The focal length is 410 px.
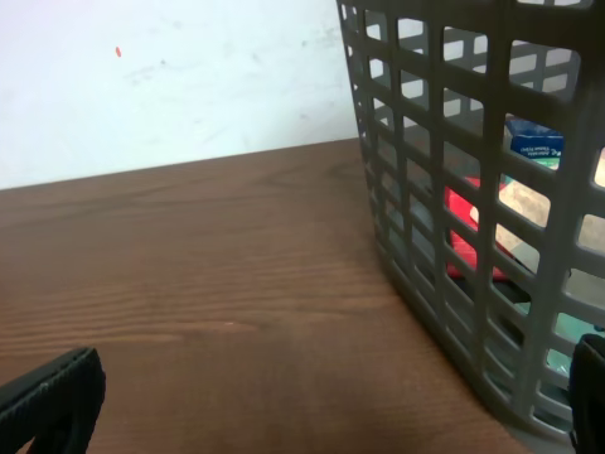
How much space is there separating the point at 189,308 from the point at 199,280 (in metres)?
0.036

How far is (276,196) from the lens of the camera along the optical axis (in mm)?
498

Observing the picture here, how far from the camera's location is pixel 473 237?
0.620ft

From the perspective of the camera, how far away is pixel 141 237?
1.508 feet

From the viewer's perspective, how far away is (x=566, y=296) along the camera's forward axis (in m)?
0.148

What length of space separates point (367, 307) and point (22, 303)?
1.075 feet

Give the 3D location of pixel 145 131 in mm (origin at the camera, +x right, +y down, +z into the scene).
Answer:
(-227, -138, 587)

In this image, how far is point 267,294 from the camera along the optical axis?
1.177 feet

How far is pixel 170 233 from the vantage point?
457mm

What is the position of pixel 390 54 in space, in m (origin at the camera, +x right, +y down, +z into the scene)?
(0.043, -0.084, 0.199)

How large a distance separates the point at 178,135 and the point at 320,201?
254mm

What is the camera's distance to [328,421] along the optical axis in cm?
25.7

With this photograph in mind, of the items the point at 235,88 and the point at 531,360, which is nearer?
the point at 531,360

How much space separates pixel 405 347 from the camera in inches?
11.63

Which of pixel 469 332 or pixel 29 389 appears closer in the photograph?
pixel 29 389

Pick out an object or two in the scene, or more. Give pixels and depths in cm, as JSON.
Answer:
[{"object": "white wall", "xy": [117, 87], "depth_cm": 55.0}]

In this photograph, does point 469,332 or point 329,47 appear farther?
point 329,47

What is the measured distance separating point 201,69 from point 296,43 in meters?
0.132
